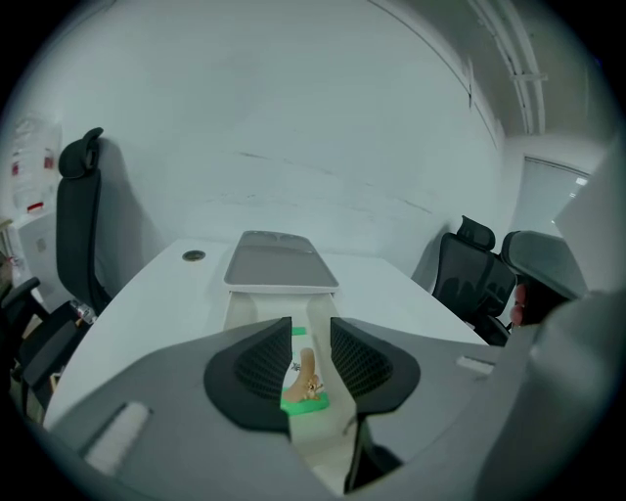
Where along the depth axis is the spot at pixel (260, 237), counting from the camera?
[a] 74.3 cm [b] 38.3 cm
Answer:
b
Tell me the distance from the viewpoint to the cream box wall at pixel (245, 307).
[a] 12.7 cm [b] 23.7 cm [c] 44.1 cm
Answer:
b
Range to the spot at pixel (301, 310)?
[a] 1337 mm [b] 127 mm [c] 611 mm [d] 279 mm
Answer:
d
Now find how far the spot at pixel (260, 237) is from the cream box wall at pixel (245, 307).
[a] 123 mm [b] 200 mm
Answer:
b
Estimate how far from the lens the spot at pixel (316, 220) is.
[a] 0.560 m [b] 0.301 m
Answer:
a
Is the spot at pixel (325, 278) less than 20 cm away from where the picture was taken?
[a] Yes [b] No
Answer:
b
